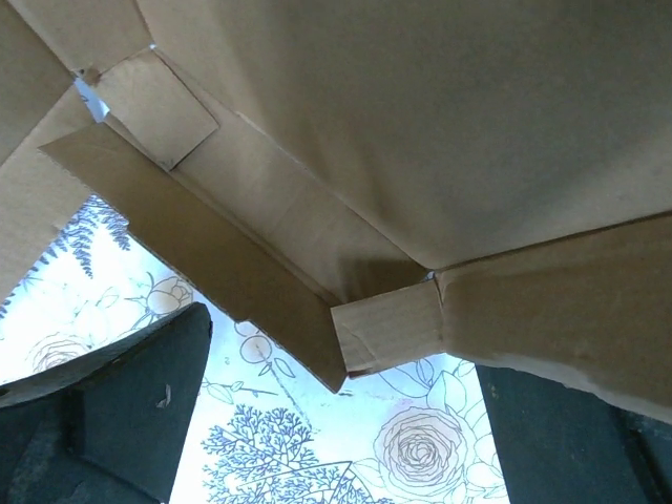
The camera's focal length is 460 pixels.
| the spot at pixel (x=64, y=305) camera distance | 18 cm |
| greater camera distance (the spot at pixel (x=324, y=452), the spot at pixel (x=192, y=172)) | The spot at pixel (x=324, y=452) |
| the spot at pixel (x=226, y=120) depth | 15 cm |
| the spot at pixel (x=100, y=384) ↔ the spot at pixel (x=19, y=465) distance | 2 cm |
